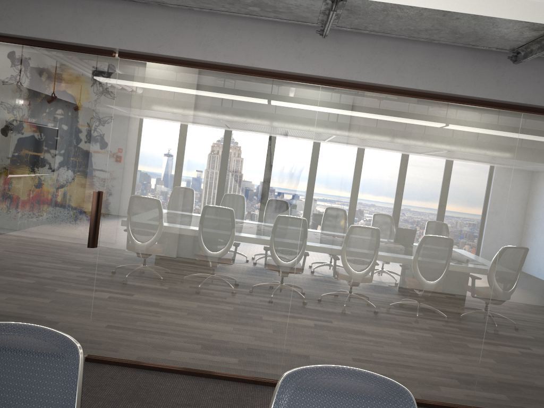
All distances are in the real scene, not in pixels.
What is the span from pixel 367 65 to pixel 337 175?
840 millimetres

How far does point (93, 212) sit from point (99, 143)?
1.76ft

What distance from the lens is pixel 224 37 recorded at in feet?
11.3

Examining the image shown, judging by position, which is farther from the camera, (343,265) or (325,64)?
(343,265)

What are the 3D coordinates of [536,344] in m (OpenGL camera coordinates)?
(2.09, -1.11, -3.72)

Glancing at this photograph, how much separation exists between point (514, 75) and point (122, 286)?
3.37 metres

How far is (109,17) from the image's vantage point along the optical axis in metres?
3.45

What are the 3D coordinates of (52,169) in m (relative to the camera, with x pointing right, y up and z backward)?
(-1.71, 0.27, -3.66)

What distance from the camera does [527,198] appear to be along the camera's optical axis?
3.64 metres

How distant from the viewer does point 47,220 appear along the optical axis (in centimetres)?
369

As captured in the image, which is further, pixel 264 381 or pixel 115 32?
pixel 264 381

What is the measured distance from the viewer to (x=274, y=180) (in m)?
3.65

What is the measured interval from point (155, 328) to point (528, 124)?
3299 mm

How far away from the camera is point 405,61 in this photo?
3455 millimetres

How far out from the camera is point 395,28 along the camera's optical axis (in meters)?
2.93

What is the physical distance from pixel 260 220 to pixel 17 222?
191cm

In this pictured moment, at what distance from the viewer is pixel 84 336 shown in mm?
3753

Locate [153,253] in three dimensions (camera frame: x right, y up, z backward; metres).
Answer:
(-0.93, -0.39, -3.70)

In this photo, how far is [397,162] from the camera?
363 cm

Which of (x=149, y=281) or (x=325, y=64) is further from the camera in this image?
(x=149, y=281)

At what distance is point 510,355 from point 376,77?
242cm
